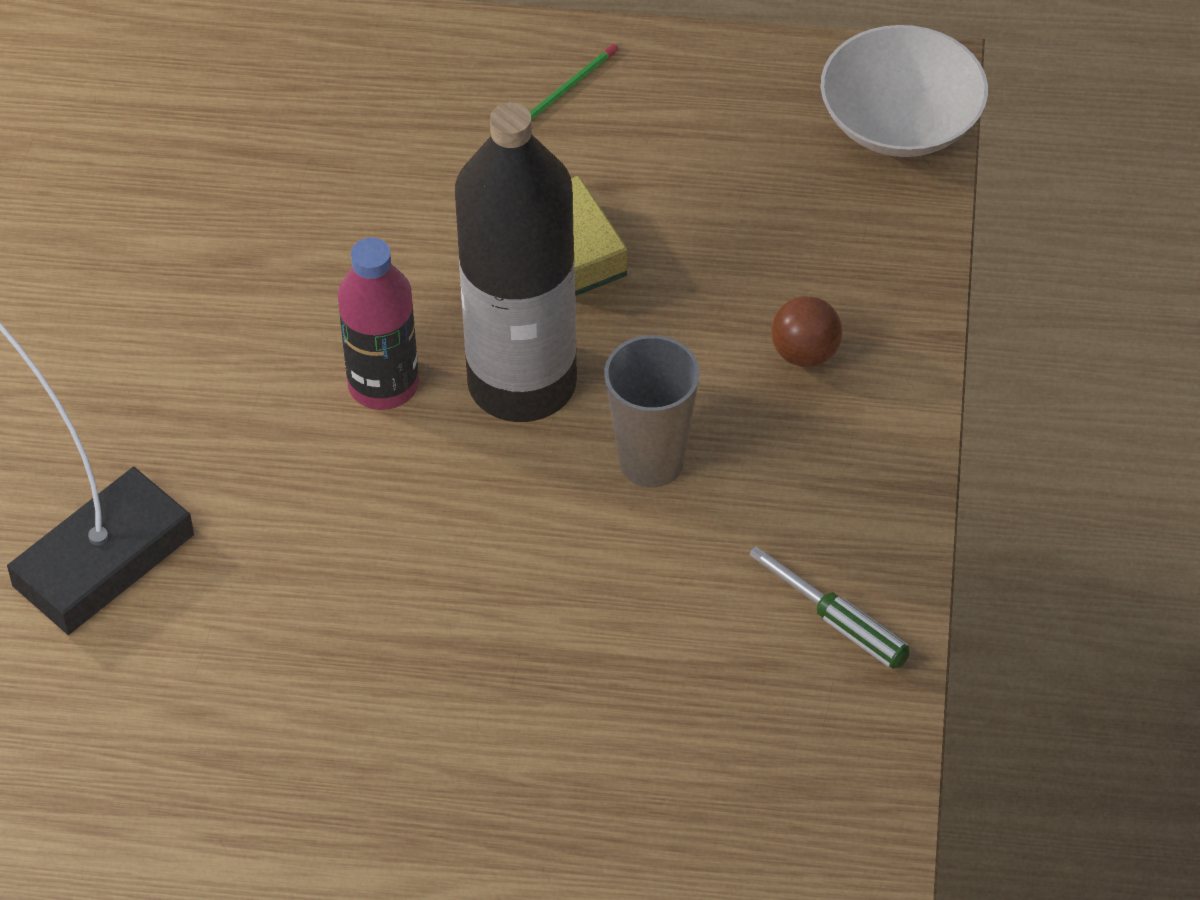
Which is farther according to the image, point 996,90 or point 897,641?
point 996,90

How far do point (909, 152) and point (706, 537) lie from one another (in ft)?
1.319

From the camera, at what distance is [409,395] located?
271.6 cm

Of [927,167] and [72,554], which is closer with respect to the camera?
[72,554]

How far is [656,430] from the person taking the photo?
259.4 centimetres

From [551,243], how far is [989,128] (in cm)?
168.2

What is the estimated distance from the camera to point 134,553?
8.514 feet

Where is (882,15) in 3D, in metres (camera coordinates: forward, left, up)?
(4.242, -0.351, 0.540)

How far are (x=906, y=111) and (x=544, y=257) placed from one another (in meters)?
0.477

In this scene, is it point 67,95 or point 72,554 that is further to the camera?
point 67,95

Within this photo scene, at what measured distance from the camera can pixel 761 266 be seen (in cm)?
279.8

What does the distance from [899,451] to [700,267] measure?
24.3 centimetres

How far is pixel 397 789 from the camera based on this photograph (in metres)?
2.508

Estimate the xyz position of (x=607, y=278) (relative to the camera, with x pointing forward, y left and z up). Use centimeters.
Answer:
(278.5, -0.6, 14.0)

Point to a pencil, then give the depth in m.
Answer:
[574, 80], 2.913 m

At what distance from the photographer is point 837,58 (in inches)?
113.43

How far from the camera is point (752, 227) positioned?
9.262ft

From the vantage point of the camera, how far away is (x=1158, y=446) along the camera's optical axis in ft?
12.619

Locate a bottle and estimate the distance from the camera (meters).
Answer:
(378, 328), 2.631 meters
